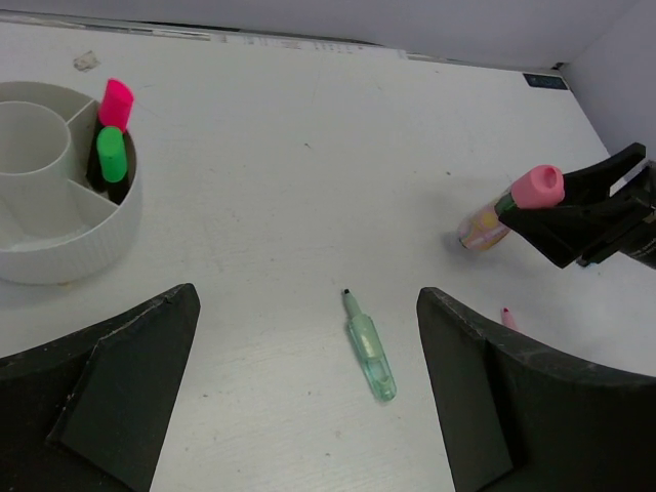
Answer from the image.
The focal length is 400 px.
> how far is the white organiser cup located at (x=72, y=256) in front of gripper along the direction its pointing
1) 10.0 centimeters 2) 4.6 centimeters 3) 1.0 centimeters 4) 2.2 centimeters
1
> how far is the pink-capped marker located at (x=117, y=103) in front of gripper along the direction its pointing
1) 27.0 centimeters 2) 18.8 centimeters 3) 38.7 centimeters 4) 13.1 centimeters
2
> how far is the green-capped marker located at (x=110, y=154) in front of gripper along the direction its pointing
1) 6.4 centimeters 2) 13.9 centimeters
2
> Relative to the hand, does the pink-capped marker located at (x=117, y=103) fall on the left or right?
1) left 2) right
1
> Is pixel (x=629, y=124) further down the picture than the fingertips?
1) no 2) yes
1
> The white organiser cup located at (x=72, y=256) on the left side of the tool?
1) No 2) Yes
2
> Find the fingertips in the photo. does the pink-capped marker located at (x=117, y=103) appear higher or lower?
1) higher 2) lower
1
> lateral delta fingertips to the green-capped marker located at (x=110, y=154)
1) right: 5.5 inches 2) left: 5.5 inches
2
